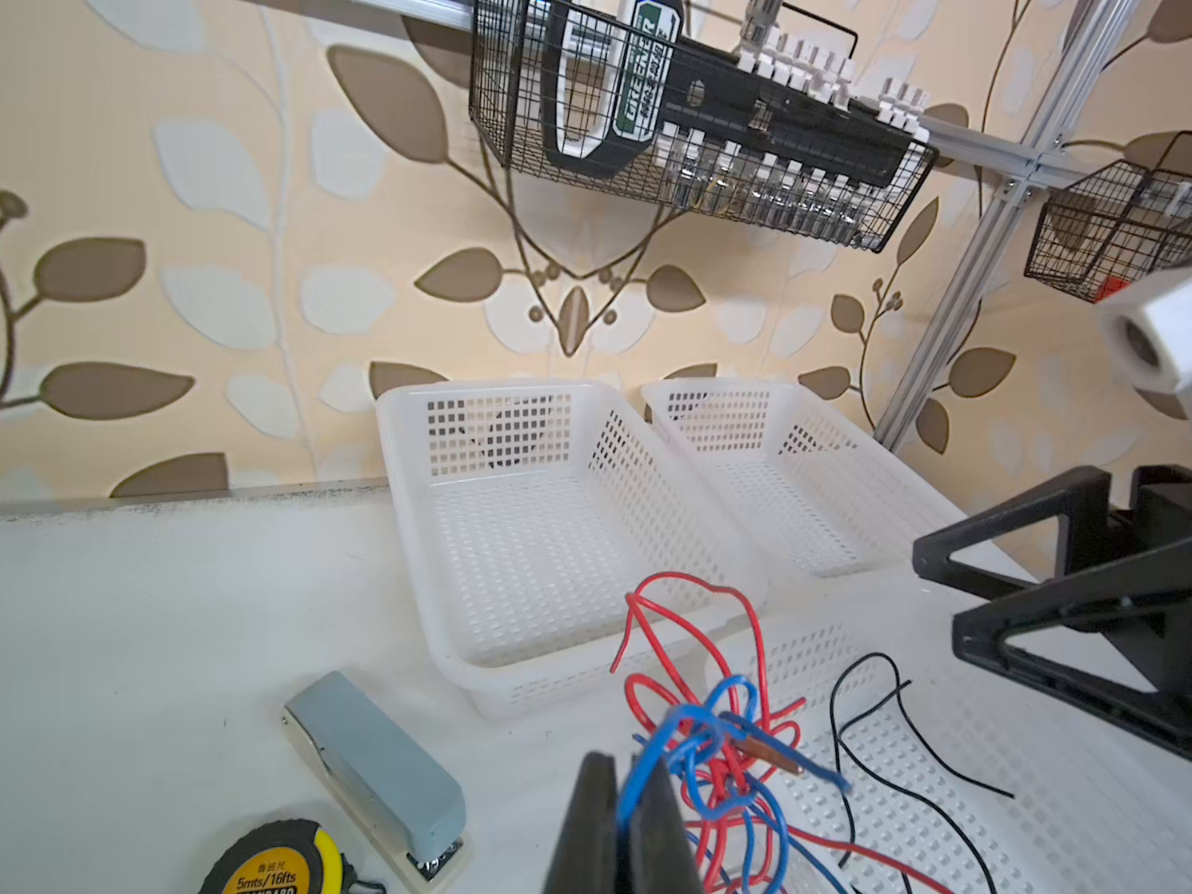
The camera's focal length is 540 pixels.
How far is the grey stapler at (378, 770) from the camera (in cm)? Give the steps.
True size ≈ 14.4 cm
Opposite edges: (310, 684), (457, 868)
Apparent size = √((457 - 310)² + (868 - 684)²) = 236 px
Distance from the camera = focal length · true size / apparent size = 540 · 14.4 / 236 = 32.9 cm
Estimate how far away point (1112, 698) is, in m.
0.171
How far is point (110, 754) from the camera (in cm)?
34.5
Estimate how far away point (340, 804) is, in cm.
34.5
